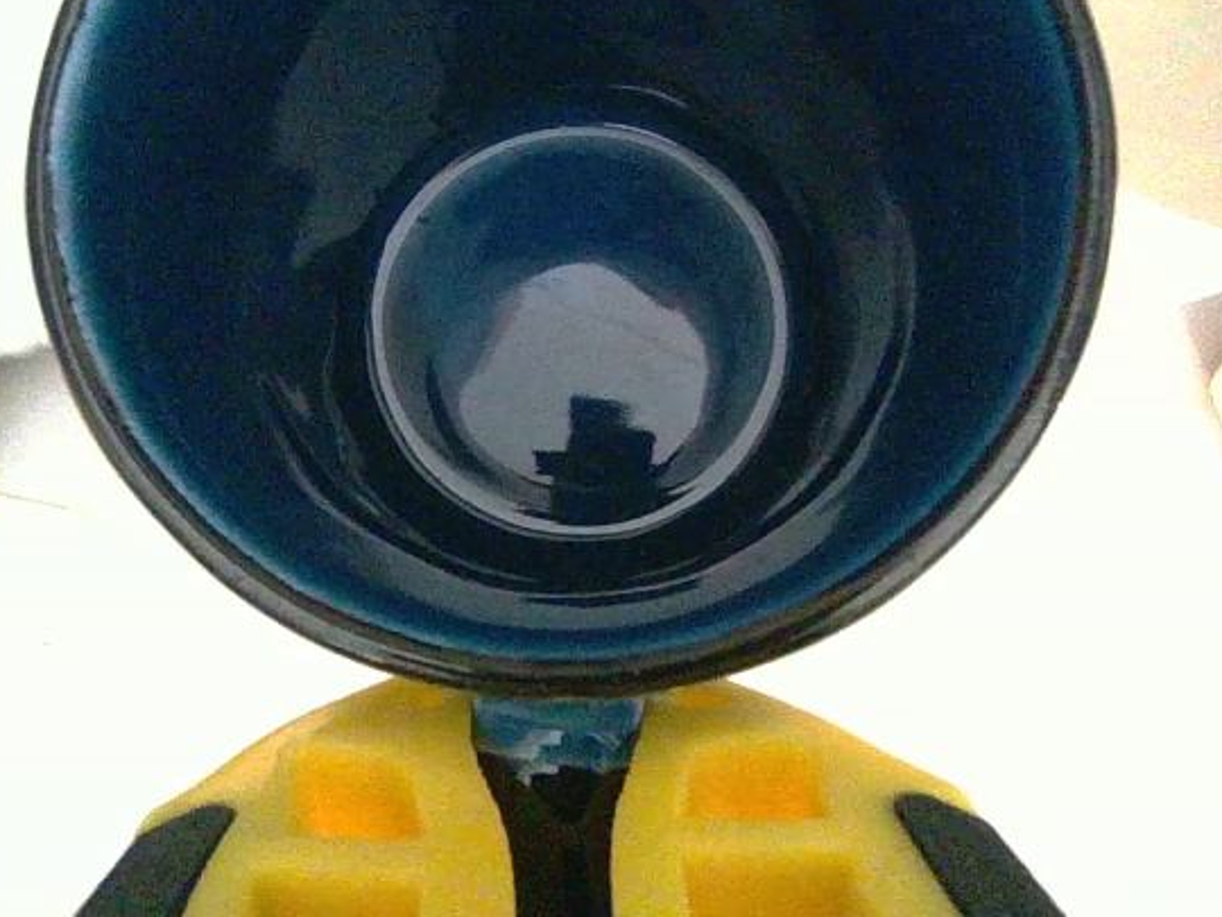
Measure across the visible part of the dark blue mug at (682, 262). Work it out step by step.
Actual size: about 8.1 cm
Opposite edges: (37, 262), (1103, 262)
Size in pixels = 1103 - 37 = 1066 px
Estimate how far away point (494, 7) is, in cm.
10.5
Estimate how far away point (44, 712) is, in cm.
23.5
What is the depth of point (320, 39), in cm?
9.6
